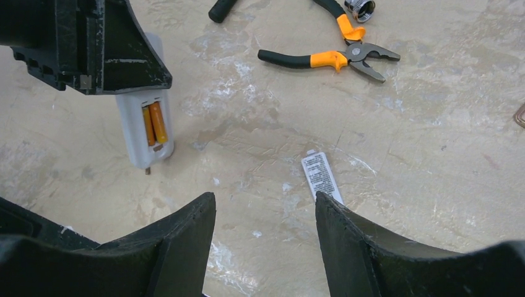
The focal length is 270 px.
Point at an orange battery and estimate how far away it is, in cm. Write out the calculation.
Position in the image: (157, 120)
Endpoints: (153, 103), (163, 143)
Span in the image = √((163 − 153)² + (143 − 103)²) = 41 px
Actual span ≈ 4.2 cm
Depth = focal length × actual span / span in the image = 270 × 4.2 / 41 = 27.7 cm
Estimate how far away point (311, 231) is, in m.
0.249
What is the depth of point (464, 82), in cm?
24.1
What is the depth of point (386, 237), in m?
0.084
